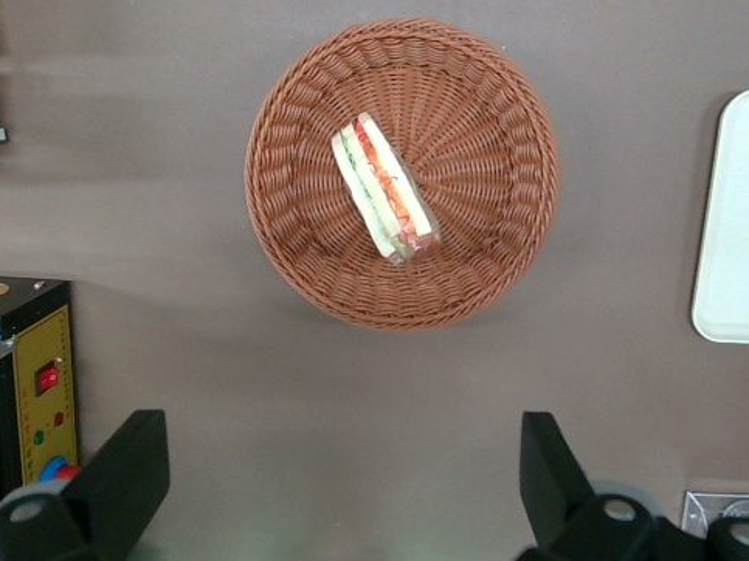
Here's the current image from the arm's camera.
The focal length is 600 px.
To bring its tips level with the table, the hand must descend 46.7 centimetres.
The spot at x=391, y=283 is 2.4 centimetres above the table.
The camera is 61.7 centimetres above the table.
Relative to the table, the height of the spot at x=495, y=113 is 2.0 centimetres.
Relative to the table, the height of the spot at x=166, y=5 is 0.0 centimetres.
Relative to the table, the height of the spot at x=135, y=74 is 0.0 centimetres.
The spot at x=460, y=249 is 1.6 centimetres above the table.
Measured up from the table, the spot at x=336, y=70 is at 3.0 centimetres.
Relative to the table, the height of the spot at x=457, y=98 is 1.6 centimetres.
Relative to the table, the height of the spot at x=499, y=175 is 1.6 centimetres.
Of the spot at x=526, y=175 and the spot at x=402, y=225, the spot at x=526, y=175 is lower.
